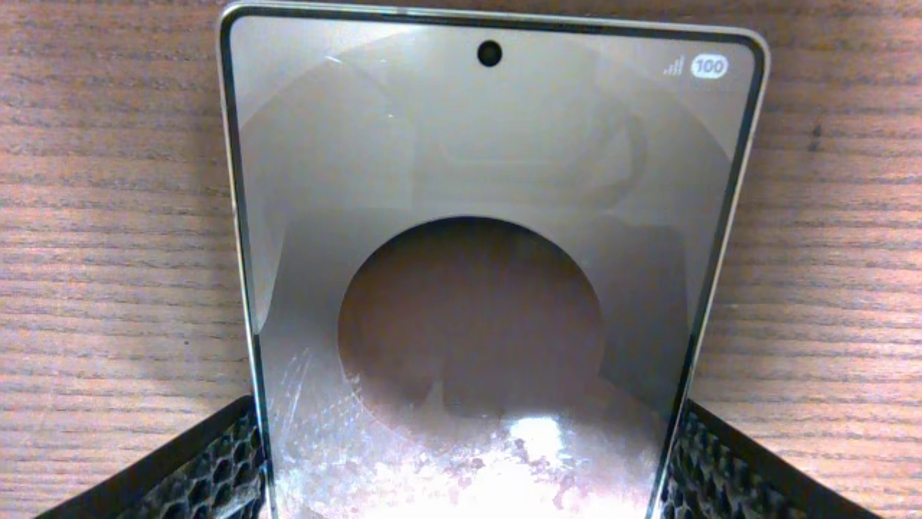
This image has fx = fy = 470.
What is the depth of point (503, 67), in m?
0.070
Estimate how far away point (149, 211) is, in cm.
8.1
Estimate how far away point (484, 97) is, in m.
0.071
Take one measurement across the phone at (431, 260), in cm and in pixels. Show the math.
Actual span ≈ 8.4 cm
Opposite edges: (241, 260), (719, 260)
Span in pixels = 719 - 241 = 478 px
